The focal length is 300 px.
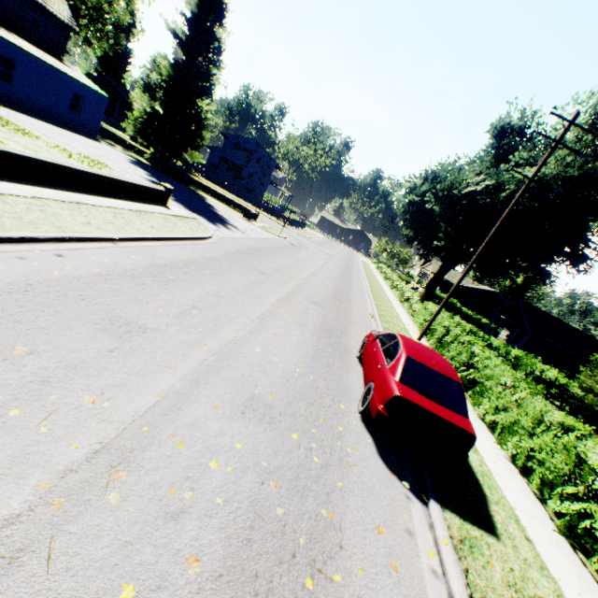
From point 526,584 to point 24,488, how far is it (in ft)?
20.6

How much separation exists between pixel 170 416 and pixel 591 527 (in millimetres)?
8646

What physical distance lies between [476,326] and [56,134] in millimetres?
54493

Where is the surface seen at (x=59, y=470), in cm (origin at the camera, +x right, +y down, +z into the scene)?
(-222, 159, 277)

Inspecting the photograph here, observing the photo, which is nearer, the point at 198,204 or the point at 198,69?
the point at 198,204

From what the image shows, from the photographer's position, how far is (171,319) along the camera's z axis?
6.01 m

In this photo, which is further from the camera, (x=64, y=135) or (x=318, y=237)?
(x=318, y=237)

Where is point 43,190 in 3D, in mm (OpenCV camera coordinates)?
(-7332, -3123, 8578)

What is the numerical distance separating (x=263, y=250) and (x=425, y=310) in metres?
11.5

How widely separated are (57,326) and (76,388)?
129 centimetres

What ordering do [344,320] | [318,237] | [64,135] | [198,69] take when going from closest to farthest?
[344,320]
[64,135]
[198,69]
[318,237]

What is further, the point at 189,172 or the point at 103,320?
the point at 189,172

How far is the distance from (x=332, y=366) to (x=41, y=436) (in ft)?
19.5

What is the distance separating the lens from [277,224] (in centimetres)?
3825

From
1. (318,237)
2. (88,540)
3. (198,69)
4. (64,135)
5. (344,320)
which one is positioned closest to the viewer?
(88,540)

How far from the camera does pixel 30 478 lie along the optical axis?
2.61 metres

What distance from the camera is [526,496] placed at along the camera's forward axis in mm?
6500

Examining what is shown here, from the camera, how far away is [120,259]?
7.30 meters

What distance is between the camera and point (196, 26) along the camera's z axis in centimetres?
2362

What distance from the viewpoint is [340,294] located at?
17.1 meters

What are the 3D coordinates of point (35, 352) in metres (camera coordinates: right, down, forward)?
(-3.32, 0.68, 3.76)

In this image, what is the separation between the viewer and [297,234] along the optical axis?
131ft

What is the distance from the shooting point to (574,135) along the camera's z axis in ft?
82.3
